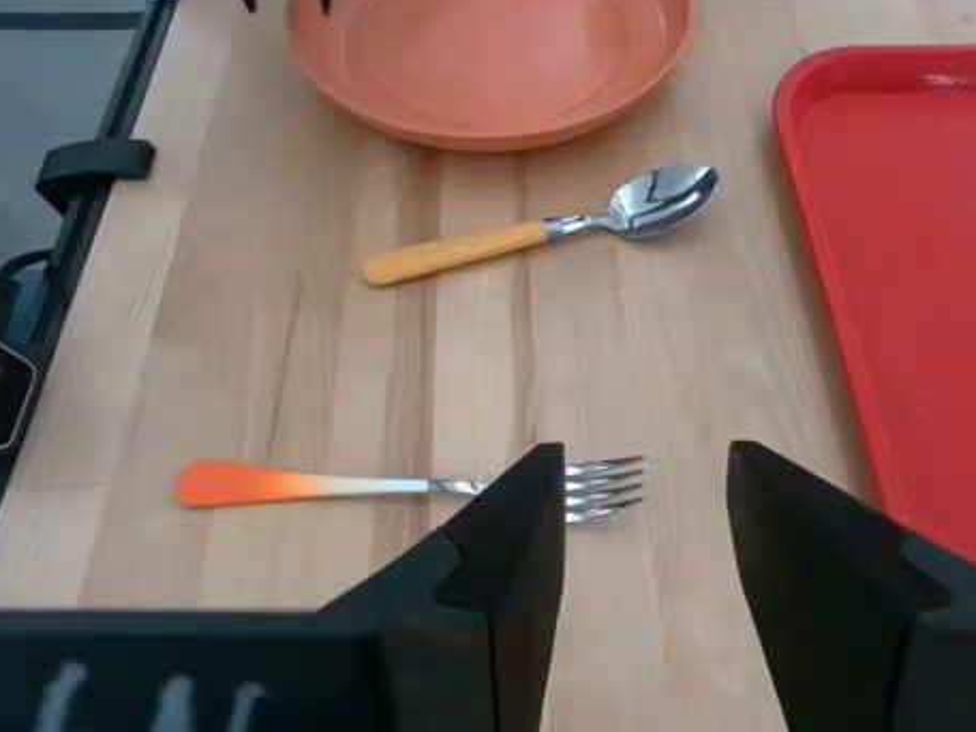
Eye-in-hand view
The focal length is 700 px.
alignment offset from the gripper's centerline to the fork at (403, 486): 8 cm left, 11 cm down
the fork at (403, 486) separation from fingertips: 21 cm
